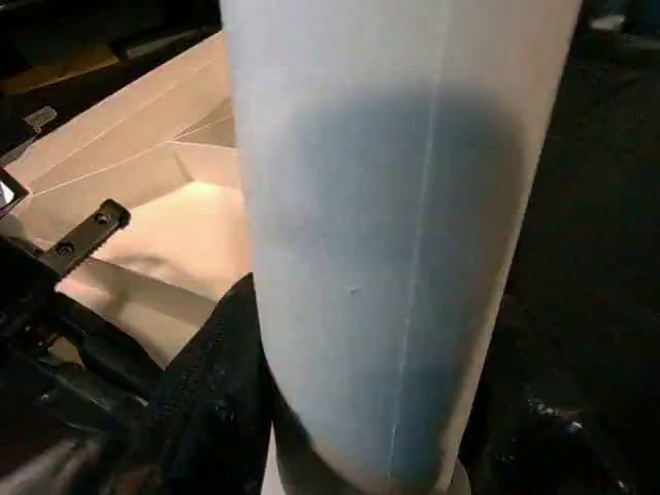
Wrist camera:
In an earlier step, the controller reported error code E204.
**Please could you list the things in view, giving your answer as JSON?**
["pale cylindrical object", "light-coloured tray-like surface", "black mechanical parts", "dark shadow on the cylindrical object"]

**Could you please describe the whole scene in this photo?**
A pale, upright cylindrical object with a lengthwise seam and a dark shadow on its surface fills the middle of the view. Behind it on the left is a light-coloured, angular tray-like surface under warm light, with black mechanical parts at the left edge. The rest of the surroundings are mostly dark.

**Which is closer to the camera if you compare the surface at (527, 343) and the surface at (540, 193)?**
Looks like the surface at (527, 343).

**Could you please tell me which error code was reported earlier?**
Error code E204.

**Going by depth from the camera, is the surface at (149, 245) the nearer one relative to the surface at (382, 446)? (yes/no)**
no

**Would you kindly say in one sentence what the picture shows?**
The picture shows a close view of a pale cylindrical object standing in front of a light-coloured tray-like surface, with black mechanical parts on the left and dark surroundings.

